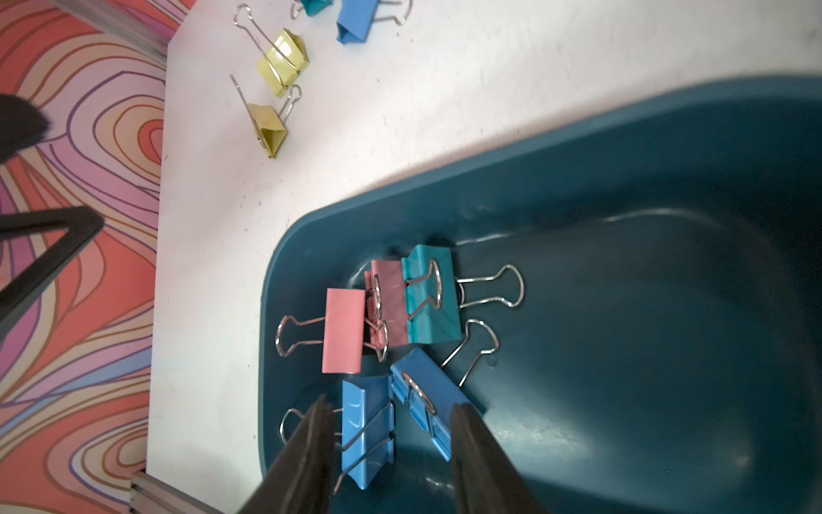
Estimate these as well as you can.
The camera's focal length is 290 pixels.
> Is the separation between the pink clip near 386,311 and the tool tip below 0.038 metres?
No
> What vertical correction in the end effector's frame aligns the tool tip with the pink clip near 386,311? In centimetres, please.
Down 2.1 centimetres
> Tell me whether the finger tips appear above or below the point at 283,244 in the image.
Below
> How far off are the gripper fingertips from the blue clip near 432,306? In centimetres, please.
7.5 centimetres
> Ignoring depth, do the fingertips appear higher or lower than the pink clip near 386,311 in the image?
Lower
